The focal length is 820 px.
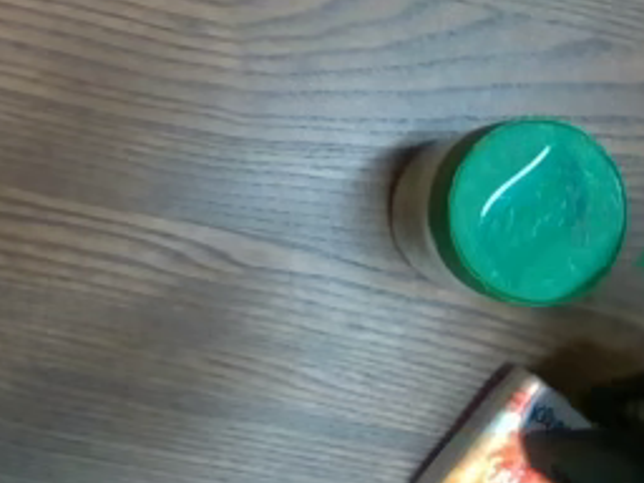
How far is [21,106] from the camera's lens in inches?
13.34

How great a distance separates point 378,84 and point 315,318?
0.107m

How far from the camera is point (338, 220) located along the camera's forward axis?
36.1 centimetres

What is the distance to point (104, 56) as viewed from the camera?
34.3 cm

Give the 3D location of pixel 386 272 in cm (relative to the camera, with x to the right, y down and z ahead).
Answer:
(2.8, 1.4, 36.5)

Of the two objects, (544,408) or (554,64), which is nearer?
(544,408)

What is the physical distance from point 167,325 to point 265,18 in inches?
5.50

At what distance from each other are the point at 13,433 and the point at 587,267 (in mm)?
240

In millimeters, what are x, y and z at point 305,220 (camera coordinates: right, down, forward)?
(-8, -10, 358)

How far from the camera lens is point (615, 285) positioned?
0.380 m

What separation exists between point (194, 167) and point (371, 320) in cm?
10.2

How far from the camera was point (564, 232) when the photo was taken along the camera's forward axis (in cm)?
28.6

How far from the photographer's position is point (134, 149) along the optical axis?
0.347 metres

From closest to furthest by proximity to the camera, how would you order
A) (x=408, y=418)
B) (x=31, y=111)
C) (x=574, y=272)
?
1. (x=574, y=272)
2. (x=31, y=111)
3. (x=408, y=418)

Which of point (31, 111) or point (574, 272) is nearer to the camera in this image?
point (574, 272)

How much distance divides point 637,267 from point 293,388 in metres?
0.167

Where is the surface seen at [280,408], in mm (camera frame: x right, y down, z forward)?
(-19, 72, 359)

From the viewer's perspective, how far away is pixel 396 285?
1.199 feet

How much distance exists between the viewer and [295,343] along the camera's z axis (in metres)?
0.359

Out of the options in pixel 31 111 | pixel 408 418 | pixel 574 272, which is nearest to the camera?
pixel 574 272

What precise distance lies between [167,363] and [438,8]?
0.647 ft

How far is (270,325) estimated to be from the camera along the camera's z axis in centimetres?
35.8
